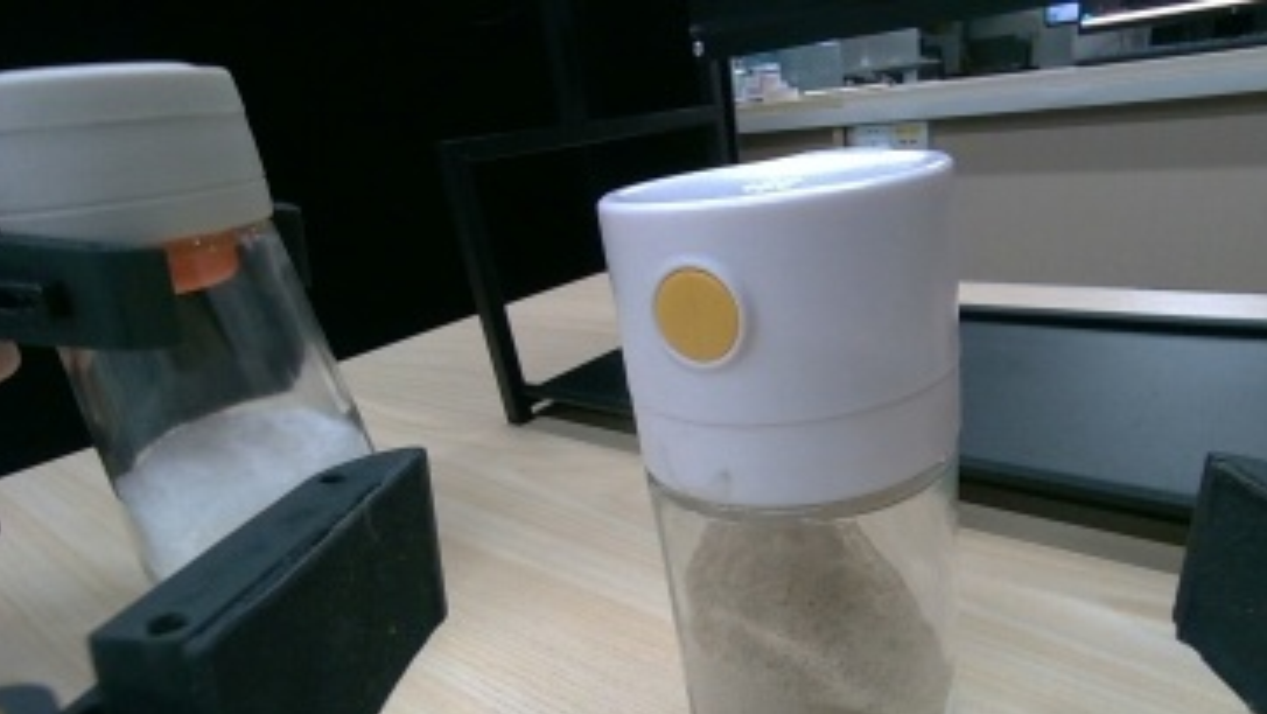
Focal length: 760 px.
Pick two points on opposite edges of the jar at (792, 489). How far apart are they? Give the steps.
True size ≈ 5.2 cm
Edge pixels: (649, 493), (953, 485)
Apparent size = √((953 − 649)² + (493 − 485)²) = 304 px
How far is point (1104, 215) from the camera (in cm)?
141.9
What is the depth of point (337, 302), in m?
1.290
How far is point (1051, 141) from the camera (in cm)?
141.1
